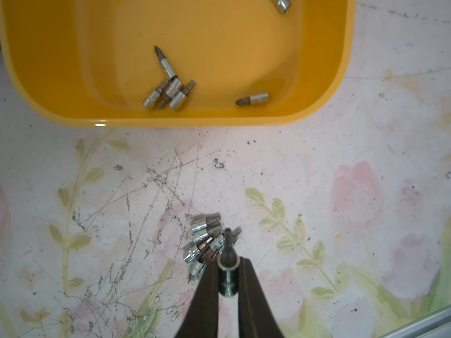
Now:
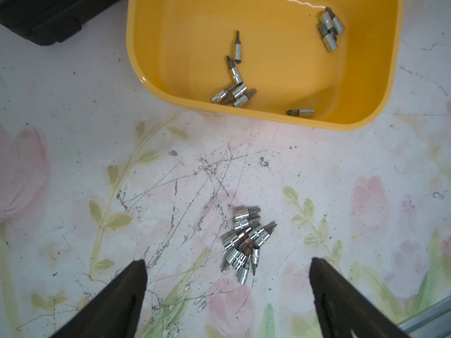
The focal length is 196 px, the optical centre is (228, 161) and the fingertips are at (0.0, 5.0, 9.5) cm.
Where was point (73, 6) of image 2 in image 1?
out of view
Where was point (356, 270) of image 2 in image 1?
[344, 273]
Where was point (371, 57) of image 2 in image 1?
[327, 10]
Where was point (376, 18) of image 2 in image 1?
out of view
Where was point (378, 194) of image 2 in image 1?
[367, 183]
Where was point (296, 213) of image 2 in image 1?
[263, 215]
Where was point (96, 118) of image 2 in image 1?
[35, 143]
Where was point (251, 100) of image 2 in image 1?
[192, 95]
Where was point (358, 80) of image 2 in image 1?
[317, 46]
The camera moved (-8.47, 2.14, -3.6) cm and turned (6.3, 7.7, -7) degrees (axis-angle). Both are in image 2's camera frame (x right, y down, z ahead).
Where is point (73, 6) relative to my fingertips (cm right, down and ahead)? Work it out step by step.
Match in image 1: out of view, so can't triangulate
Depth by eye ≈ 18.4 cm
Right of the camera ≈ -14.6 cm
Down from the camera ≈ -13.7 cm
From the fingertips = (right, down, depth) - fingertips = (-14.6, -13.7, 18.4) - (0.0, 5.0, 9.5) = (-14.6, -18.7, 8.9) cm
Between the fingers? no
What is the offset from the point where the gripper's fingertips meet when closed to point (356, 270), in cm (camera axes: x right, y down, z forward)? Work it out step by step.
Match in image 1: (344, 273)
Lens distortion: small
Without the rotation = (344, 273) rotated by (-6.3, -7.7, 7) degrees = (302, 307)
Disparity in x = 302 - 356 = -54 px
Pixels from centre = 302 - 228 = 74 px
Depth = (focal length * move right - pixels from centre * move ahead) / disparity = (196 * (-8.47) - 74 * (-3.6)) / (-54) = (-1660.12 - (-266.4)) / (-54) = -1393.72 / (-54) = 25.8 cm
Right of the camera ≈ 17.0 cm
Down from the camera ≈ 13.7 cm
From the fingertips = (right, down, depth) - fingertips = (17.0, 13.7, 25.8) - (0.0, 5.0, 9.5) = (17.0, 8.7, 16.3) cm
Between the fingers? no
